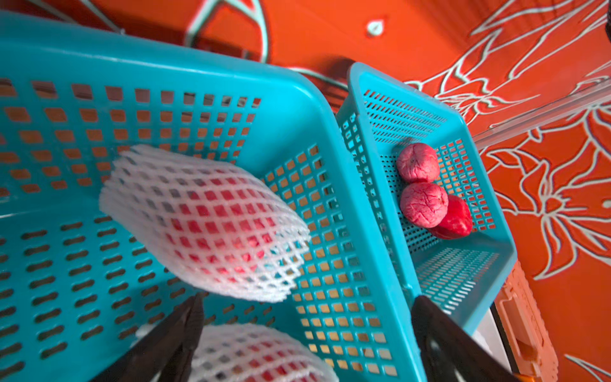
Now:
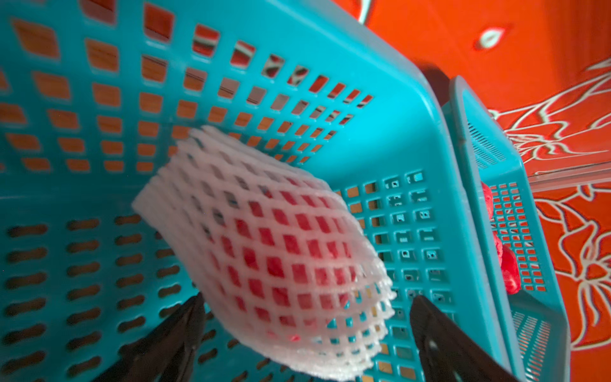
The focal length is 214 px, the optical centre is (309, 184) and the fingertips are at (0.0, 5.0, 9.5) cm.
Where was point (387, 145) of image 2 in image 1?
[292, 130]
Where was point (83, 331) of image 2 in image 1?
[84, 294]
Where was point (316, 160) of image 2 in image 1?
[245, 151]
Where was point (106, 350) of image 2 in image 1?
[103, 306]
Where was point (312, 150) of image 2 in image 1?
[237, 145]
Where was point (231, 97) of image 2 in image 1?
[148, 121]
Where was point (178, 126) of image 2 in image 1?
[119, 146]
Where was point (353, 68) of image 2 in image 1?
[228, 85]
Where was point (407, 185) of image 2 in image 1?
[310, 157]
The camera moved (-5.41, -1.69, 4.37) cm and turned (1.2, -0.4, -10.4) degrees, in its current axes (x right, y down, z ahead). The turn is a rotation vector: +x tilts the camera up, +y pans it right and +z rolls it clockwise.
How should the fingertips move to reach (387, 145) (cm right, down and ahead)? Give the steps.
Same point in image 1: (292, 130)
Lens distortion: small
Without the rotation = (292, 130) rotated by (-1.2, 0.4, 10.4) degrees = (303, 133)
Disparity in x = 303 - 387 = -84 px
Pixels from centre = 303 - 309 = -6 px
Depth = (focal length · move right - pixels from centre · move ahead) / disparity = (214 · (-5.41) - (-6) · 4.37) / (-84) = (-1157.74 - (-26.22)) / (-84) = -1131.52 / (-84) = 13.5 cm
Right of the camera ≈ 4.9 cm
Down from the camera ≈ -2.3 cm
Offset = (right, down, depth) - fingertips = (4.9, -2.3, 13.5) - (0.0, 5.0, 9.5) = (4.9, -7.3, 4.0) cm
If I closed now, would that point be between the fingertips? no
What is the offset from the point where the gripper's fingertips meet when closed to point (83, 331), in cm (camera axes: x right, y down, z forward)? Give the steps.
Same point in image 1: (84, 294)
Lens distortion: small
Without the rotation = (84, 294) rotated by (-1.2, 0.4, 10.4) degrees = (69, 256)
Disparity in y = 256 - 331 = -75 px
Pixels from centre = 256 - 184 = 72 px
Depth = (focal length · move down - pixels from centre · move ahead) / disparity = (214 · (-1.69) - 72 · 4.37) / (-75) = (-361.66 - 314.64) / (-75) = -676.3 / (-75) = 9.0 cm
Right of the camera ≈ -9.5 cm
Down from the camera ≈ 5.8 cm
Offset = (right, down, depth) - fingertips = (-9.5, 5.8, 9.0) - (0.0, 5.0, 9.5) = (-9.5, 0.8, -0.5) cm
If I closed now, would that point be between the fingertips? no
